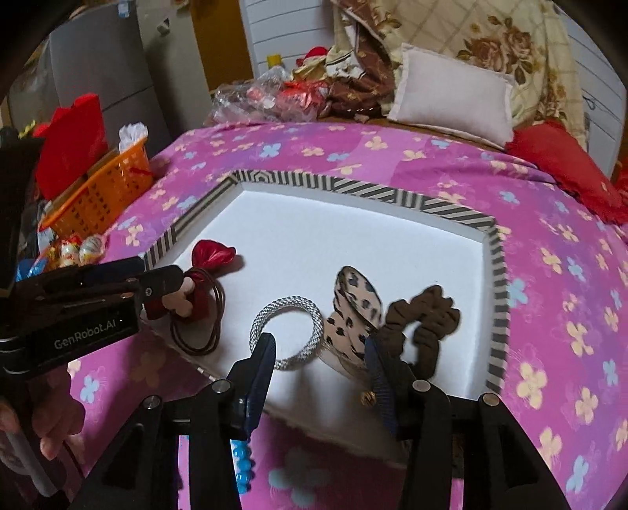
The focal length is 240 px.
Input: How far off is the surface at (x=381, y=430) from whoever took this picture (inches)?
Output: Roughly 5.1 inches
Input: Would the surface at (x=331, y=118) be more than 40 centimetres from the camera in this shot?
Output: Yes
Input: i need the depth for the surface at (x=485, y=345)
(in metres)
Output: Roughly 0.142 metres
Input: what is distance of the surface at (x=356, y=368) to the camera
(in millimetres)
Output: Roughly 149 millimetres
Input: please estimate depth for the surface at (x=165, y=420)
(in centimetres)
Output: Roughly 6.1 centimetres
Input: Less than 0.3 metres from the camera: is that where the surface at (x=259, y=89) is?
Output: No
